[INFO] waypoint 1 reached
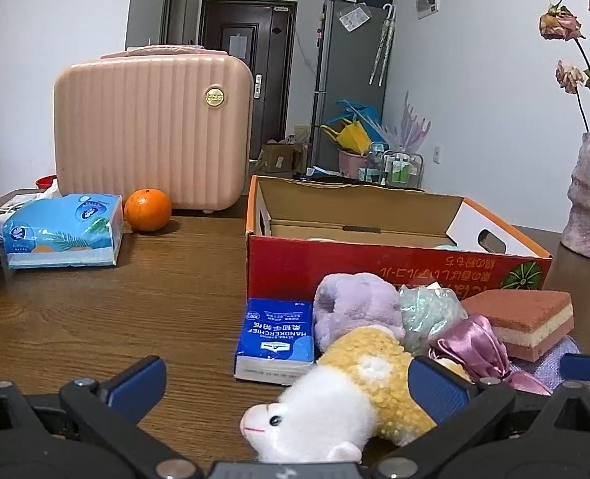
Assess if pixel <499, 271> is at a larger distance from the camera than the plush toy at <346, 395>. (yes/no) Yes.
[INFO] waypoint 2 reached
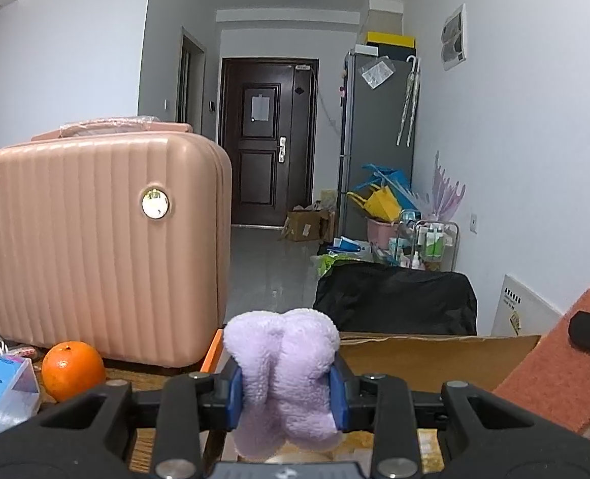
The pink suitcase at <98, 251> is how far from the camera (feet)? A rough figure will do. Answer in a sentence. The z-distance from the camera to the pink suitcase at <98, 251> is 1 foot.
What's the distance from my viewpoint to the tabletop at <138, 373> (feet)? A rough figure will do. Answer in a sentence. From the viewpoint of this photo, the tabletop at <138, 373> is 1 foot away.
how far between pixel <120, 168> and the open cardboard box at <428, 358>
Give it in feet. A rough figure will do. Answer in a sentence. Between pixel <120, 168> and the open cardboard box at <428, 358>, the distance is 1 foot.
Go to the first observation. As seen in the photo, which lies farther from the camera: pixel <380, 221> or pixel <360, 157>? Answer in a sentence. Between pixel <380, 221> and pixel <360, 157>, the one lying at greater depth is pixel <360, 157>.
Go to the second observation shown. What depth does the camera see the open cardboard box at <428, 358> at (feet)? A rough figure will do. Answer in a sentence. Seen from the camera, the open cardboard box at <428, 358> lies at a depth of 1 foot.
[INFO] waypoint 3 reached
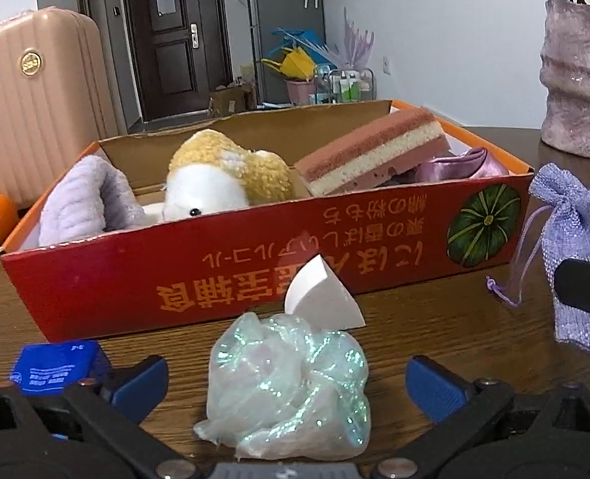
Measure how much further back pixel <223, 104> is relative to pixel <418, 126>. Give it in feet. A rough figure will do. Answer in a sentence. With pixel <418, 126> set to zero depth, pixel <223, 104> sits at 12 feet.
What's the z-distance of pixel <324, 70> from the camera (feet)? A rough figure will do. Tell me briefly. The distance from the camera to pixel <324, 70> is 7 feet.
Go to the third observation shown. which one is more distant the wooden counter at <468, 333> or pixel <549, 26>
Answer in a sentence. Comparing the wooden counter at <468, 333> with pixel <549, 26>, the object at greater depth is pixel <549, 26>.
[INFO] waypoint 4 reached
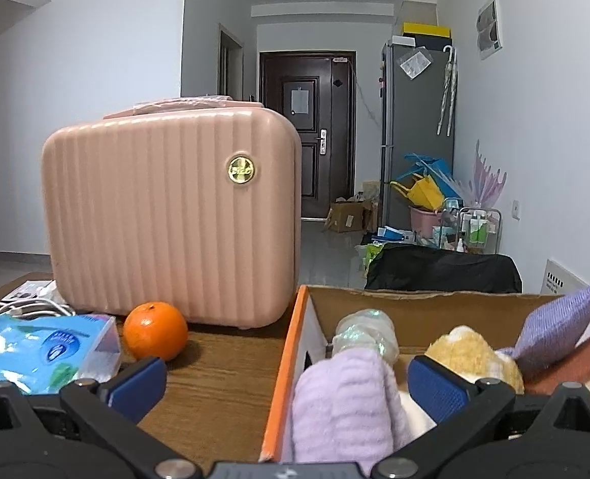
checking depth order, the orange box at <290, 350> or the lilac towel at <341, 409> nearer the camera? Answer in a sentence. Comparing the orange box at <290, 350> with the lilac towel at <341, 409>, the nearer to the camera is the lilac towel.
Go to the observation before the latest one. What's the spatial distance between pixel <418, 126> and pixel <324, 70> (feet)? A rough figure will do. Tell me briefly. Straight-line distance, pixel <418, 126> to pixel <324, 70>: 7 feet.
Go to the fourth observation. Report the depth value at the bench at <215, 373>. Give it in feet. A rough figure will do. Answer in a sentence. Relative to the camera, the bench at <215, 373> sits at a depth of 1 foot.
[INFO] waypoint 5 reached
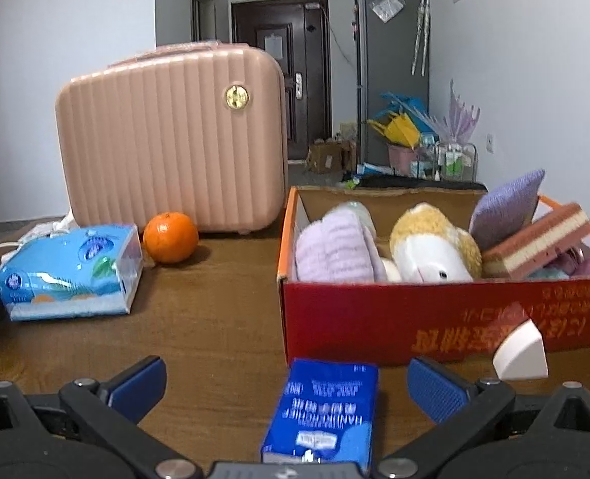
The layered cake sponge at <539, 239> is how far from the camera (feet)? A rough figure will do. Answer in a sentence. In this image, the depth of the layered cake sponge at <539, 239> is roughly 1 foot.
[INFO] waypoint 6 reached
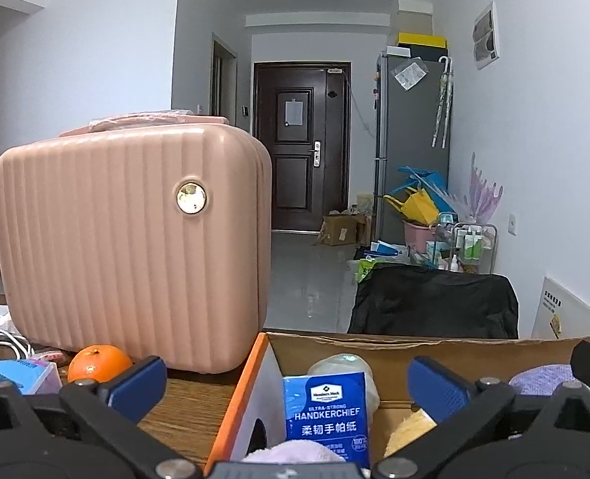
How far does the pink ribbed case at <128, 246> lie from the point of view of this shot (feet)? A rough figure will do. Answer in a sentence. The pink ribbed case at <128, 246> sits 1 foot from the camera.
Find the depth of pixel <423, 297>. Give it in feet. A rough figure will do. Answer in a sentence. Seen from the camera, pixel <423, 297> lies at a depth of 4 feet.
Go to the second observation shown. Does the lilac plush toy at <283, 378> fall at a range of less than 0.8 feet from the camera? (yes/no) Yes.
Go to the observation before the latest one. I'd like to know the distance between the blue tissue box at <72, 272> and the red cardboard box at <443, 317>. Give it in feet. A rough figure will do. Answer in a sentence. In the real scene, the blue tissue box at <72, 272> and the red cardboard box at <443, 317> are separated by 1 foot, point to point.
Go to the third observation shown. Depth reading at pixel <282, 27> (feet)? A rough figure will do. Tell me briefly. The depth of pixel <282, 27> is 8 feet.
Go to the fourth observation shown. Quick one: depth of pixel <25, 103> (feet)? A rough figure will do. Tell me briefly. The depth of pixel <25, 103> is 8 feet.
